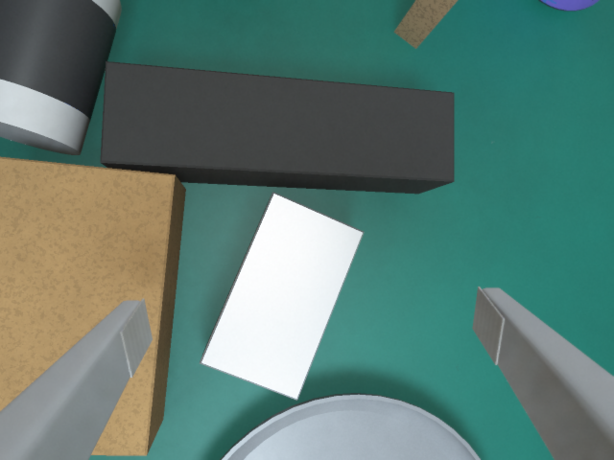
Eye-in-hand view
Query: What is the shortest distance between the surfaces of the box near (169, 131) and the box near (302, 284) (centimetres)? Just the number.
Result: 0.6
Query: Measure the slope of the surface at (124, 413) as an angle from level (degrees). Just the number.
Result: 0
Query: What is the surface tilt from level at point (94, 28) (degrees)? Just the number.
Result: 64
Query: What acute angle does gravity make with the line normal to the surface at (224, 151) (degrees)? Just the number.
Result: 0
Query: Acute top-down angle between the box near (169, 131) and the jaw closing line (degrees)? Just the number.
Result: 3
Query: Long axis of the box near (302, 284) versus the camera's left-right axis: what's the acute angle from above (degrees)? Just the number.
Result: 67
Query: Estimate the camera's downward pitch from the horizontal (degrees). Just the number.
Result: 80
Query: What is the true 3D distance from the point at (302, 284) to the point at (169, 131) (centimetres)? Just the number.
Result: 8.3
